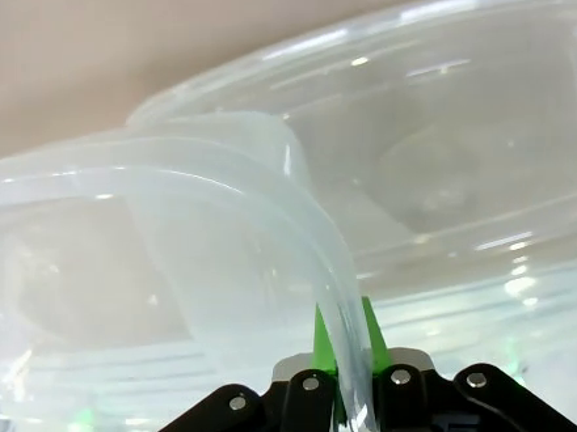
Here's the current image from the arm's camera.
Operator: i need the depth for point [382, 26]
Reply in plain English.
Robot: The estimated depth of point [382, 26] from the camera is 28.1 cm.
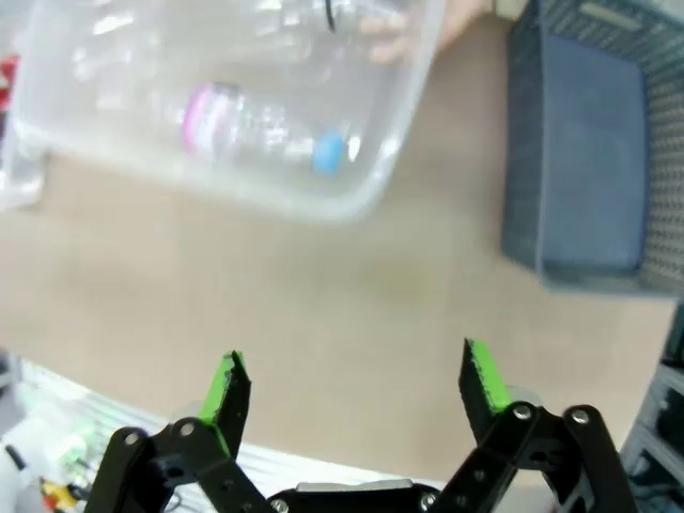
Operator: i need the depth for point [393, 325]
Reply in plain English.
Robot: The estimated depth of point [393, 325] from the camera is 42.3 cm.
